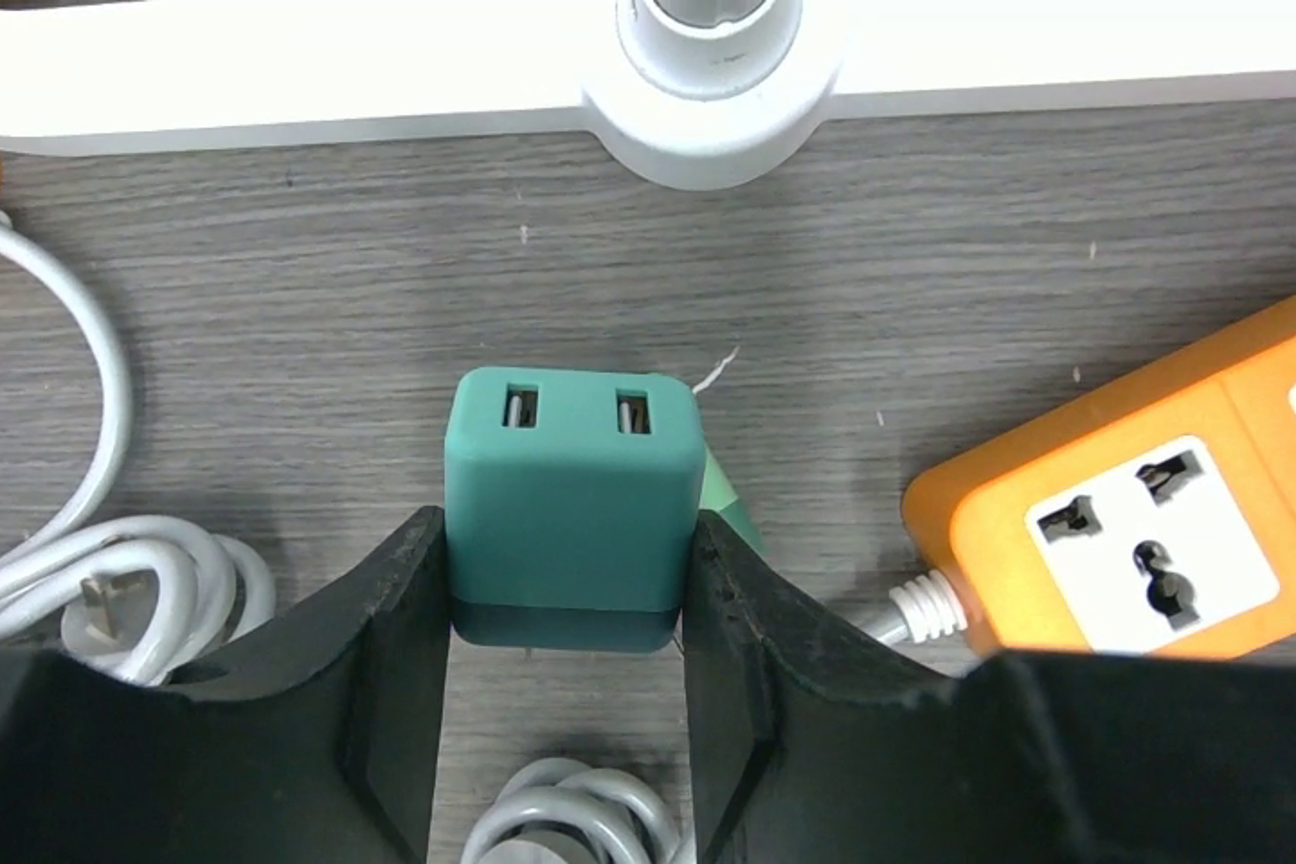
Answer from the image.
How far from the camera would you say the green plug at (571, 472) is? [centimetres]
11.5 centimetres
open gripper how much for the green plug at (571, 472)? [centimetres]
3.9 centimetres
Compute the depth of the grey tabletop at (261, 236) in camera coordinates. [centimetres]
19.8 centimetres
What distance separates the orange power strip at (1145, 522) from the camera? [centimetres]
14.2 centimetres
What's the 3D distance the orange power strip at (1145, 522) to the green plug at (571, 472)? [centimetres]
11.0 centimetres
